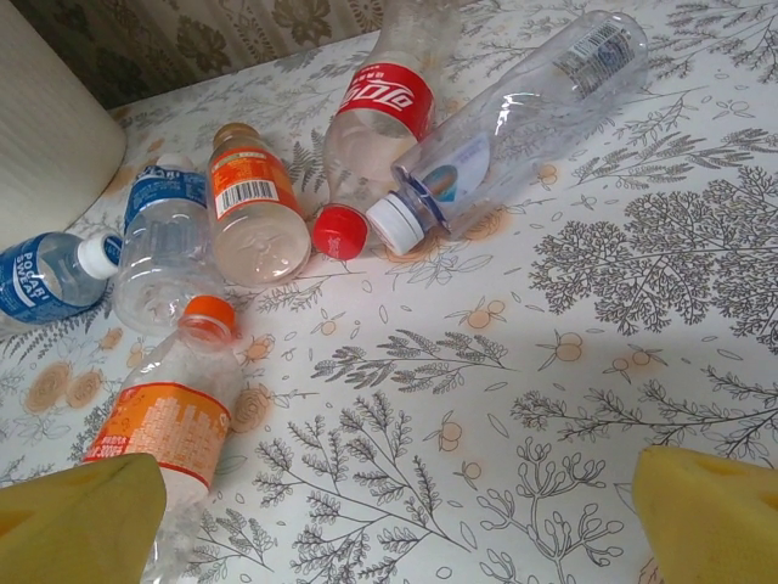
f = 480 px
(1) State the distance between the gripper fingertips and the red cap at [342, 228]. Use a full sentence.
Solution: From the end effector fingertips to the red cap at [342, 228] it is 186 millimetres.
(2) In the direction the gripper is pointing, how far off is the white cap at [395, 224]? Use a full sentence.
Solution: Along the gripper's pointing direction, the white cap at [395, 224] lies ahead of the fingertips by 176 millimetres.
(3) Along the viewing direction, how far away is the orange label at [174, 422]? Use a full sentence.
Solution: The orange label at [174, 422] sits 225 millimetres from the camera.
(4) For the next grasp on the orange label at [174, 422], shift left or shift right? Use a full sentence.
Solution: Relative to the gripper, the orange label at [174, 422] is on the left.
(5) Is the separation between the orange-capped bottle at [260, 236] and the tool tip below 400 millimetres? True or false?
Solution: true
